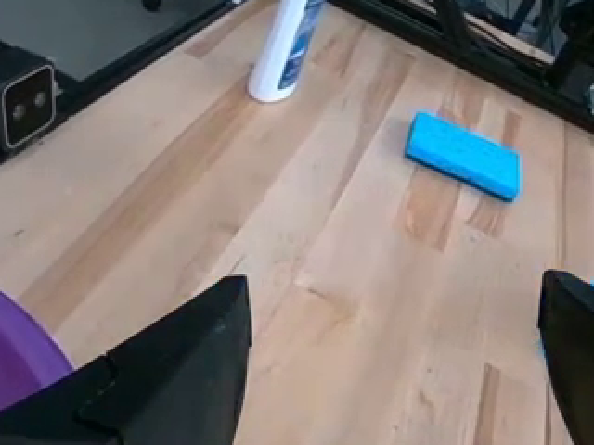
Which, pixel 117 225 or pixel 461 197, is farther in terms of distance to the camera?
pixel 461 197

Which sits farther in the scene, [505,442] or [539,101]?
[539,101]

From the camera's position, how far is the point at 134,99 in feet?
1.50

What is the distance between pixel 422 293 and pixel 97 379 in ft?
1.15

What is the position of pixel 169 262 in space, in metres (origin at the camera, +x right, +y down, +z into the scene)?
(-0.072, 0.023, 0.358)

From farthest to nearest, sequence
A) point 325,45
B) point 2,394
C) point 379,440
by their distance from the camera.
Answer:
point 325,45 → point 379,440 → point 2,394

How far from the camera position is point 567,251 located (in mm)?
489

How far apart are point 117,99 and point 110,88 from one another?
0.01 m

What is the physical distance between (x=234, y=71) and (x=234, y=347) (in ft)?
1.51

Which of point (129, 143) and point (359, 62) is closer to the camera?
point (129, 143)

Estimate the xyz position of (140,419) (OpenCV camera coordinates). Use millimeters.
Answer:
(-16, 20, 64)

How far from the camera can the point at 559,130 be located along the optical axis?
654mm

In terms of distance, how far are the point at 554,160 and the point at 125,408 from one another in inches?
24.06

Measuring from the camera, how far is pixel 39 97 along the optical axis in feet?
1.23

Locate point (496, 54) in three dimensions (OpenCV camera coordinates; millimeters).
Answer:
(238, -200, 694)

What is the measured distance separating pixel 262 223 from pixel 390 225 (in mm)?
100

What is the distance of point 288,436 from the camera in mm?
303

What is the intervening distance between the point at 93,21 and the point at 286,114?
6.110 feet

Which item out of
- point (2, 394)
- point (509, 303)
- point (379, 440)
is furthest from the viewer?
point (509, 303)

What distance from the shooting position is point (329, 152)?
485mm

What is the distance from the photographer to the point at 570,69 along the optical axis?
2.175 feet

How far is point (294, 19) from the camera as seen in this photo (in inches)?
18.06

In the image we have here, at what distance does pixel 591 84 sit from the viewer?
0.68 m
